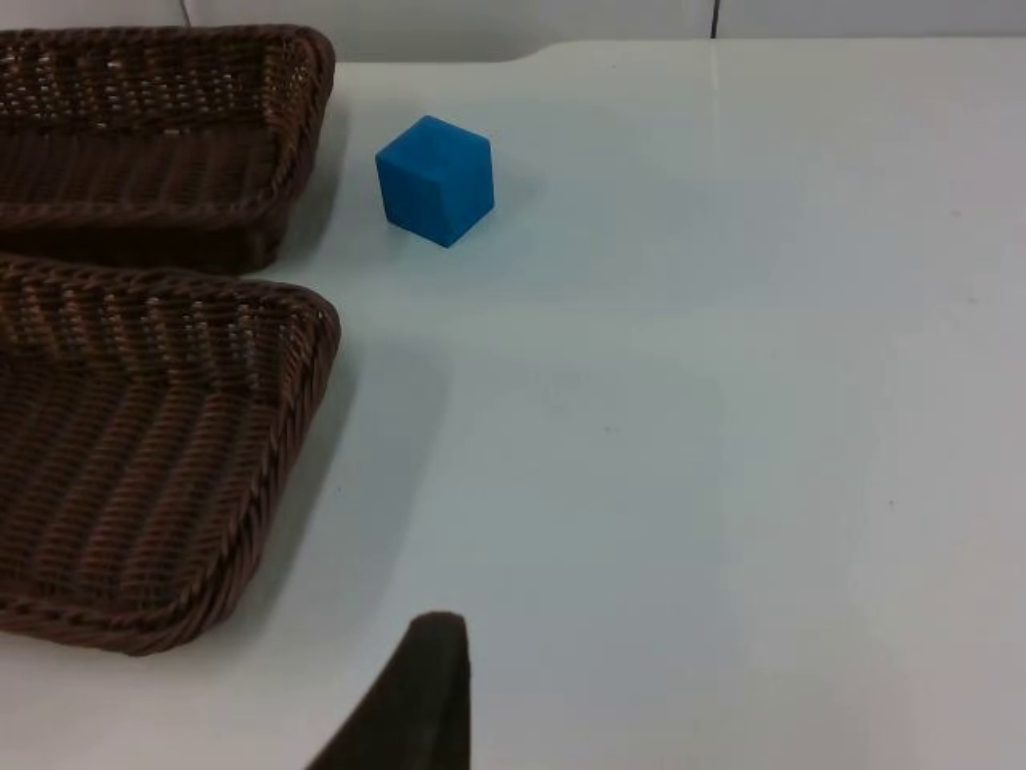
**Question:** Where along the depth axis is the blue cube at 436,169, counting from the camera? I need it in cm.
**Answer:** Depth: 55.7 cm.

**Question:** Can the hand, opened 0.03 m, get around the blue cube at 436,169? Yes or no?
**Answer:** no

